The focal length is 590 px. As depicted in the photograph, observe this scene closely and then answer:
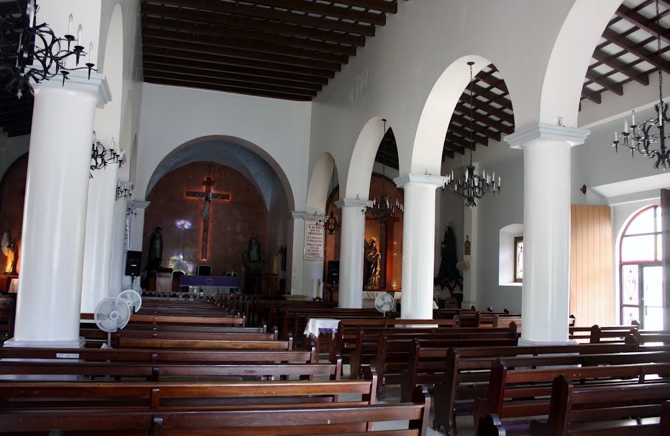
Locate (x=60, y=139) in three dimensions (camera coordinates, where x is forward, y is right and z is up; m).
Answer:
(5.18, -2.39, 0.69)

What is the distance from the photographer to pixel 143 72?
13.8 metres

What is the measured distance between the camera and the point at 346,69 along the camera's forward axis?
12912 millimetres

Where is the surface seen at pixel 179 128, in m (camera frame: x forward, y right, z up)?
(14.73, -3.85, 2.22)

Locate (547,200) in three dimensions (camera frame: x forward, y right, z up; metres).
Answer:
(6.22, 2.22, 0.19)

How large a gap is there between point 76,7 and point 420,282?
6.11 metres

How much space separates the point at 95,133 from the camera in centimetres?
830

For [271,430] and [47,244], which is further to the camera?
[47,244]

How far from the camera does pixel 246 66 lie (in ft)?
42.8

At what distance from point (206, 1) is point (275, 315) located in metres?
5.63

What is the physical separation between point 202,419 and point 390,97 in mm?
8788

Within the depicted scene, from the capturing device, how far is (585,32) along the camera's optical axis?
239 inches

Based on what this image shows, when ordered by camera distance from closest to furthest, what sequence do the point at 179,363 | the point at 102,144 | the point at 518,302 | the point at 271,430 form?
the point at 271,430 < the point at 179,363 < the point at 102,144 < the point at 518,302

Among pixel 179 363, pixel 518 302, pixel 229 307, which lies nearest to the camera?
pixel 179 363

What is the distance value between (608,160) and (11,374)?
11.3m

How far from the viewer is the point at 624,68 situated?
33.1ft

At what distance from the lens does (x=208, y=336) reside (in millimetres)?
5617

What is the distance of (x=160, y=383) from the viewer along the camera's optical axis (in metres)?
2.87

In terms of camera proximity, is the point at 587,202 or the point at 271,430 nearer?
the point at 271,430

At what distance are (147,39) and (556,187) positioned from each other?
29.8ft

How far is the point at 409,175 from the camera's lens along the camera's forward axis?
366 inches

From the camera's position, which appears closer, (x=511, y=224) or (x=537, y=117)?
(x=537, y=117)

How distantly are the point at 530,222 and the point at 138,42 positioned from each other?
8634 millimetres
